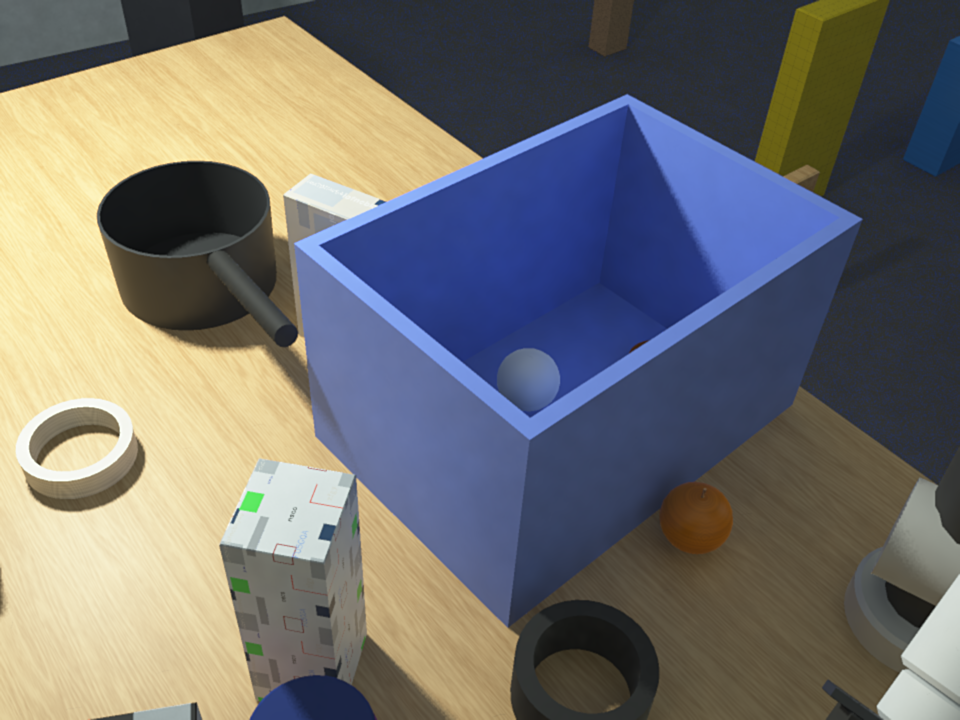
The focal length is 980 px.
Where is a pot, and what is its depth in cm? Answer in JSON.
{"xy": [187, 226], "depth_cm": 110.1}
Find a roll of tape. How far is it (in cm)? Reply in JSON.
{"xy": [83, 477], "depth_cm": 82.5}
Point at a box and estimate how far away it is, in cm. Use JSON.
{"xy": [296, 574], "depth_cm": 58.9}
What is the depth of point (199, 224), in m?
1.103
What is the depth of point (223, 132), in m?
1.274
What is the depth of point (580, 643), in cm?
74.9
